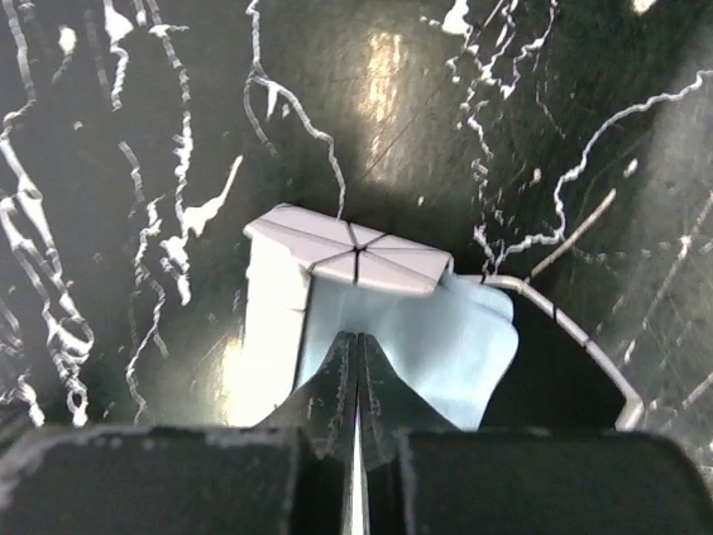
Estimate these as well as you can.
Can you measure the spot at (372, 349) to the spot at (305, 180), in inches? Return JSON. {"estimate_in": 2.0}
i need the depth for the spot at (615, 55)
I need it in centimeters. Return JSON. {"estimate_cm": 10.4}
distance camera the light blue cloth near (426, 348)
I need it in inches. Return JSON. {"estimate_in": 5.6}
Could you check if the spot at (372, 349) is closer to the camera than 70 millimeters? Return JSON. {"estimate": false}
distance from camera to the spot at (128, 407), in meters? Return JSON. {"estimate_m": 0.228}
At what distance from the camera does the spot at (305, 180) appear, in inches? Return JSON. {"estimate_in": 5.6}
